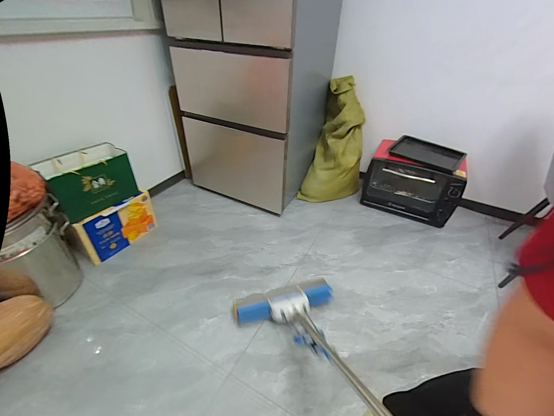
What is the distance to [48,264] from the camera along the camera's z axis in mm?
994

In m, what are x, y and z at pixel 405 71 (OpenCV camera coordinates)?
(0.590, -0.628, 1.239)

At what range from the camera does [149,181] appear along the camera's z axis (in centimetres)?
162.9

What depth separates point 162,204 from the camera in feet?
4.859

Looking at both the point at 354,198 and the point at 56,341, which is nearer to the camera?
the point at 56,341

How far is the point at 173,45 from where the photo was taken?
1.145 meters

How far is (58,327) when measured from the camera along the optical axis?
953mm

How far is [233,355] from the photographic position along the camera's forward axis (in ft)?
2.935

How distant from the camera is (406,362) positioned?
2.900 ft

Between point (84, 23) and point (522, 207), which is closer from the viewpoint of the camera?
point (84, 23)

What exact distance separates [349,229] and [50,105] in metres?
1.564

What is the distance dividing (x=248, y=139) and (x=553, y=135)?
152.9 centimetres

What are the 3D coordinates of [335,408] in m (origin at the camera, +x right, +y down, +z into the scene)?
(0.170, 0.585, 0.786)

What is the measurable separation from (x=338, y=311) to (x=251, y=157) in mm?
996

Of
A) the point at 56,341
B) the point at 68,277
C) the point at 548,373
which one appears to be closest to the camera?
the point at 548,373

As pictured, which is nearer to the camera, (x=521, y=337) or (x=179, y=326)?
(x=521, y=337)

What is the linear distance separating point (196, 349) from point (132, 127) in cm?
117.8

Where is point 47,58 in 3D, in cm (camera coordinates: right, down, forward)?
(-95.8, -62.4, 112.4)

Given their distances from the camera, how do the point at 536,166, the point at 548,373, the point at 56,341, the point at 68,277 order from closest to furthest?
the point at 548,373
the point at 56,341
the point at 68,277
the point at 536,166

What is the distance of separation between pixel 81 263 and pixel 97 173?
1.319 ft

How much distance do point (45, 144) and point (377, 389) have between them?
1.776 metres

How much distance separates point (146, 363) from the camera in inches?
34.02

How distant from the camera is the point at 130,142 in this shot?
4.928 feet
